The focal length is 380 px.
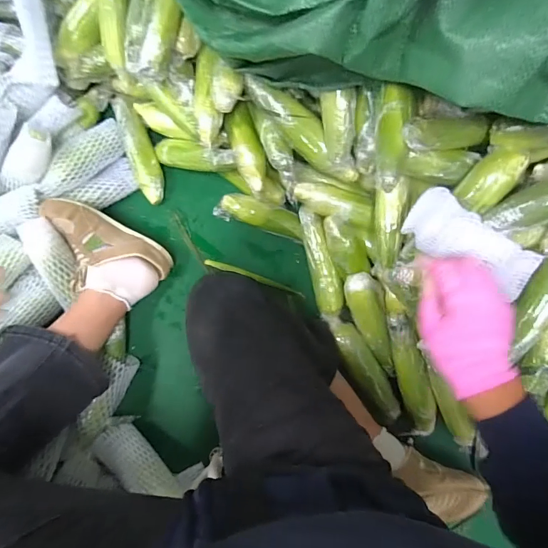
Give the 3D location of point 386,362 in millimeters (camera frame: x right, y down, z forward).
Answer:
(206, 164, 689)

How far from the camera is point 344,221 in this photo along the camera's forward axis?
2.162ft

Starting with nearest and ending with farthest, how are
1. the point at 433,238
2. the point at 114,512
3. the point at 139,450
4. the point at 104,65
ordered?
the point at 114,512, the point at 433,238, the point at 139,450, the point at 104,65

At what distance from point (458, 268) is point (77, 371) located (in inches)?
22.22

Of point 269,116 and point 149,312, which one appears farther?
point 149,312

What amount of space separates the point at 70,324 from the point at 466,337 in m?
0.581

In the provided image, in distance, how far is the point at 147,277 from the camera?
70.9 centimetres

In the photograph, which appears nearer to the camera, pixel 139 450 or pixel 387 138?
pixel 387 138

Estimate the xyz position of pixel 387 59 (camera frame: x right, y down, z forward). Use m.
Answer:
(0.132, -0.247, 0.464)

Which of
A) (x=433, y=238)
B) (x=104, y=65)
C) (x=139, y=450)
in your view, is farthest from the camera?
(x=104, y=65)

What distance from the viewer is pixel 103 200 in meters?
0.759

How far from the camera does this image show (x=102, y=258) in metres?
0.686

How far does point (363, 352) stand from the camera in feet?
2.245

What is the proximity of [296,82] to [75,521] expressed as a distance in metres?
0.647

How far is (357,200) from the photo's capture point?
0.680m

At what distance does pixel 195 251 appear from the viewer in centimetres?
77.2

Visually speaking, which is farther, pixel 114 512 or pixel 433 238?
pixel 433 238

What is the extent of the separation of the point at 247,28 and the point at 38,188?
0.472m

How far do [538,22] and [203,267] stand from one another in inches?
23.34

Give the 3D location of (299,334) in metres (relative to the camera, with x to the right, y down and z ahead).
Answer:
(0.043, 0.103, 0.629)

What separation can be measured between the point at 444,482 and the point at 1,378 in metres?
0.699

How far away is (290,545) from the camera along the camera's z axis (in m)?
0.204

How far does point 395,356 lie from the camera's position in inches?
26.02
